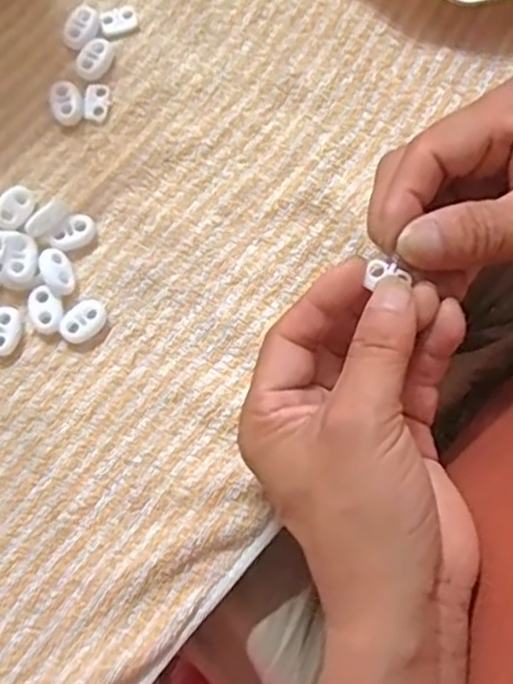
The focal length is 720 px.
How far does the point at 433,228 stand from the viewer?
0.897ft

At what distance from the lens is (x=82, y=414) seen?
32.8cm

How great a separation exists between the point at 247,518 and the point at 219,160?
0.170 m

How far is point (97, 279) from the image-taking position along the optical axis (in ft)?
1.115

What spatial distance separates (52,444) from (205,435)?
69 millimetres

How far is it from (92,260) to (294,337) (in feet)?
0.380

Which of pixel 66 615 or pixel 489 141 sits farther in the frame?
pixel 66 615

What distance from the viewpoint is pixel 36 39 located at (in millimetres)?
364

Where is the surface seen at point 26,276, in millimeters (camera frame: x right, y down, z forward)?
(-104, -30, 329)

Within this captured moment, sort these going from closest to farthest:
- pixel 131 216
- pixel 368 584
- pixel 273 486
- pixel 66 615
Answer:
pixel 368 584, pixel 273 486, pixel 66 615, pixel 131 216

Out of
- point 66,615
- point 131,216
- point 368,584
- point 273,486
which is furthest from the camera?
point 131,216

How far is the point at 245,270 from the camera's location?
1.113 ft

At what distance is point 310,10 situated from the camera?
0.365 m

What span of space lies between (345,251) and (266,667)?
0.652ft

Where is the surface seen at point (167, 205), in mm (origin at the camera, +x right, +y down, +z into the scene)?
(-42, -65, 346)

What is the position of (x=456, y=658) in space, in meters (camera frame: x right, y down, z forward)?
(0.071, 0.112, 0.251)

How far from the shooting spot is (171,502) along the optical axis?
0.316m

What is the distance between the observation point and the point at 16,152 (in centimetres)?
35.5

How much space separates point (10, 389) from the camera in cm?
33.2

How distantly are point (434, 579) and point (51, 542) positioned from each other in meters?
0.167

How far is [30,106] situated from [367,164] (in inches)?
6.65

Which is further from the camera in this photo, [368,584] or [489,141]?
[489,141]

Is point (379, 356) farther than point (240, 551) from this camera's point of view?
No
